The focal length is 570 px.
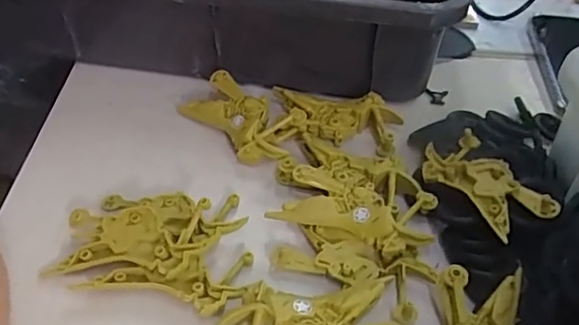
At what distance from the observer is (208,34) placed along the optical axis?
1.503ft

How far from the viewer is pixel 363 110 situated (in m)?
0.446

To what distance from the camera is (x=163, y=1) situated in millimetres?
436

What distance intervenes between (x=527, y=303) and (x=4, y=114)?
64.4 cm

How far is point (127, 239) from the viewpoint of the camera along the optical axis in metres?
0.353

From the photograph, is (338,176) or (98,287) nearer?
(98,287)

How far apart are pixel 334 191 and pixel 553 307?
0.147 metres

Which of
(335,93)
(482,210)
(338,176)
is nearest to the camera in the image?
(482,210)

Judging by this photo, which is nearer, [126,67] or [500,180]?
[500,180]

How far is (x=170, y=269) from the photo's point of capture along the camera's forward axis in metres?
0.337

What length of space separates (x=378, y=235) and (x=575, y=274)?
0.372 ft

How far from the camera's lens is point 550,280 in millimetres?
328

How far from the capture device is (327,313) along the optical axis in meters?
0.323

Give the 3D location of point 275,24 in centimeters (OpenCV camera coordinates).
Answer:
(-1.0, -10.5, 43.2)

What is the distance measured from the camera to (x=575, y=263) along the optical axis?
0.327 metres

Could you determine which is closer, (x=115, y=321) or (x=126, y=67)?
(x=115, y=321)

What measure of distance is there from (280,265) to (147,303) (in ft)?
0.275

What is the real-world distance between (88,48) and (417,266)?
0.330m

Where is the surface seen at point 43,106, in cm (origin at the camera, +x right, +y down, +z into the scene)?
(-31.6, -7.2, 73.5)

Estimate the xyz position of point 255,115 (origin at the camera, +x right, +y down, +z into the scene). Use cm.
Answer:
(-2.5, -3.5, 42.9)

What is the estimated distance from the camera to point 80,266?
34.8 cm

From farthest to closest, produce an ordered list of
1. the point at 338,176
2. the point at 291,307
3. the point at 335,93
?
the point at 335,93, the point at 338,176, the point at 291,307
